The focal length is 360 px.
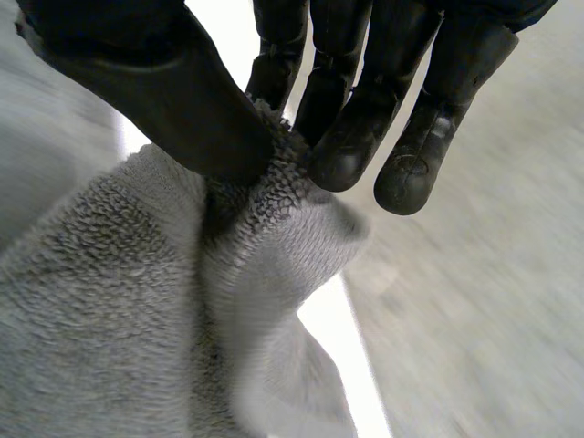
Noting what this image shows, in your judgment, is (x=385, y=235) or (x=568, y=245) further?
(x=385, y=235)

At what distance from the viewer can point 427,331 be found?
570mm

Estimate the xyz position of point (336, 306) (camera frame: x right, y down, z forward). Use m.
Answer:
(0.076, 0.144, 0.574)

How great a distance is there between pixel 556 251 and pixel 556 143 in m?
0.154

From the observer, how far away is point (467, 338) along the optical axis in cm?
54.3

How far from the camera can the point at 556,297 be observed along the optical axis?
496 mm

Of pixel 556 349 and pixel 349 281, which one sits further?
pixel 349 281

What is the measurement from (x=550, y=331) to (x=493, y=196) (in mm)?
204

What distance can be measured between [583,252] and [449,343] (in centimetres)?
22.4

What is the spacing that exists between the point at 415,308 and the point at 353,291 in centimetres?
10.7

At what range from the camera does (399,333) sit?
591 millimetres

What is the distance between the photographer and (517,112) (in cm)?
53.8

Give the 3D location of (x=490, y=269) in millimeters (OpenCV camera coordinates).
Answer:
(303, 81, 538)

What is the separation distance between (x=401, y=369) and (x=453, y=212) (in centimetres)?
26.8

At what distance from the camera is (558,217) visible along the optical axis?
0.503m

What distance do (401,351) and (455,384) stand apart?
89 mm

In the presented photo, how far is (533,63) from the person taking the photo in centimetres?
53.2

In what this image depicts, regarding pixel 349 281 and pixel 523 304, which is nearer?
pixel 523 304

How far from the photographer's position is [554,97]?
1.694 feet

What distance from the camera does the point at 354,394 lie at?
0.514 m

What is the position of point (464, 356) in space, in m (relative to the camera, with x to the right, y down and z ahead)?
(0.268, 0.213, 0.543)
